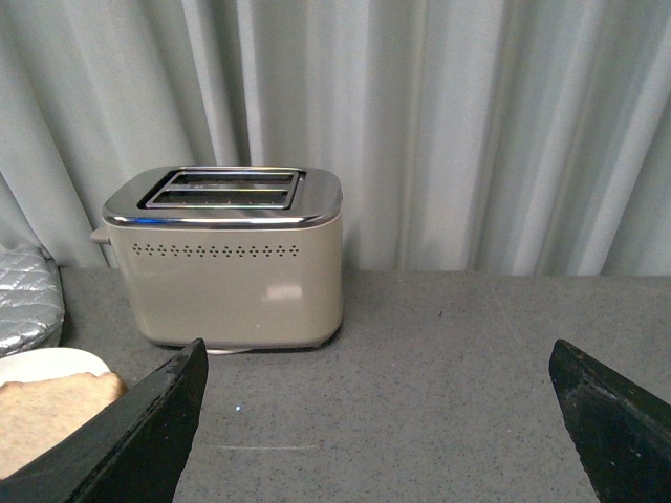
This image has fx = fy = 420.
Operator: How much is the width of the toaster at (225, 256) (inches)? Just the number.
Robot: 9.4
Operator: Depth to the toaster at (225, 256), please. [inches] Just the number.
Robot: 16.6
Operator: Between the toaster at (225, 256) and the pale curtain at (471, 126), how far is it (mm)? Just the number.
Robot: 355
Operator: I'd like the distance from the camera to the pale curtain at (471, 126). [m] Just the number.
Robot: 0.543
